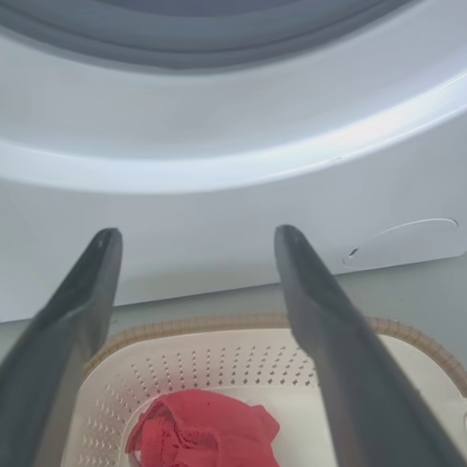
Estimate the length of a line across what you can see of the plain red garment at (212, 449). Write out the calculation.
True span ≈ 13.3 cm
Endpoints: (126, 449), (271, 449)
Span in pixels = 271 − 126 = 145 px
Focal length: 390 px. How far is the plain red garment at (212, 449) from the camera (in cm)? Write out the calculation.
Distance = focal length × true span / span in pixels = 390 × 13.3 / 145 = 35.8 cm
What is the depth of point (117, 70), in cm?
20.8
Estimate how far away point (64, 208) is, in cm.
26.7
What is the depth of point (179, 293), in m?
0.424
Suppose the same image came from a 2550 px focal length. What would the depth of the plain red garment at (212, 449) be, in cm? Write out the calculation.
Distance = focal length × true span / span in pixels = 2550 × 13.3 / 145 = 233.9 cm
